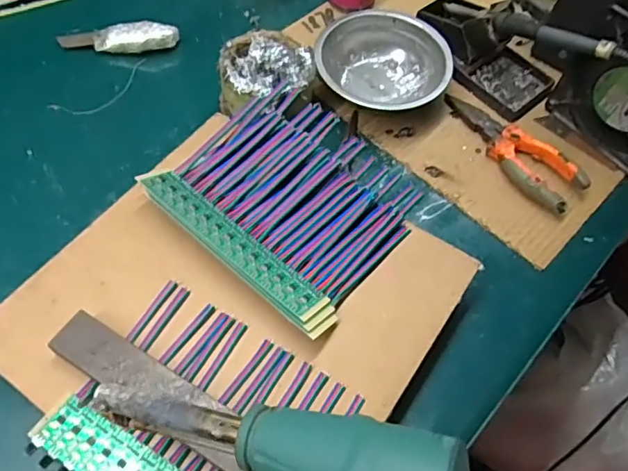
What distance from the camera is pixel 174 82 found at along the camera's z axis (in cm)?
52.8

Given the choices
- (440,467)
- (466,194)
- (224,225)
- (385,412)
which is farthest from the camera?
(466,194)

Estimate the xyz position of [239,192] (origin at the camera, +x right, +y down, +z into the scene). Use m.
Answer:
(-0.058, -0.034, 0.406)

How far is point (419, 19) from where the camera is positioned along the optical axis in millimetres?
542

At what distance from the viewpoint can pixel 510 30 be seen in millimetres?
498

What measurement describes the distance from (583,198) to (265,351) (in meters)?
0.328

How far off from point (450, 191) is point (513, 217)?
0.059 m

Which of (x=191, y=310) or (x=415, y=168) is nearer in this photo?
(x=191, y=310)

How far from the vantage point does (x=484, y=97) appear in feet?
1.731

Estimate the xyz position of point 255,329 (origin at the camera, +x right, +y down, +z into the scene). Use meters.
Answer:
(-0.040, 0.065, 0.362)

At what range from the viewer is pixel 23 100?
51.0 cm

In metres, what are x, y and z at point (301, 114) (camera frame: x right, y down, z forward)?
(-0.010, -0.102, 0.445)

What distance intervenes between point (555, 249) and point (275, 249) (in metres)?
0.242

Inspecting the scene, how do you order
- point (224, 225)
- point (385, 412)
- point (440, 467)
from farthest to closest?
point (224, 225) → point (385, 412) → point (440, 467)

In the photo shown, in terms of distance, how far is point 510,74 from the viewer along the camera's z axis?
55.4cm

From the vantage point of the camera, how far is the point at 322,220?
0.402m

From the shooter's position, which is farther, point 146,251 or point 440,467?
point 146,251

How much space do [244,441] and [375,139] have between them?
1.154 ft

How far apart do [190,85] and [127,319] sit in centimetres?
26.4

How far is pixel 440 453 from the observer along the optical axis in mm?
188

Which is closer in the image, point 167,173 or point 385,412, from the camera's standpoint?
point 385,412

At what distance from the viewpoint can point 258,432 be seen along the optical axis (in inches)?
8.33

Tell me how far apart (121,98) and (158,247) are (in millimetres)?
199
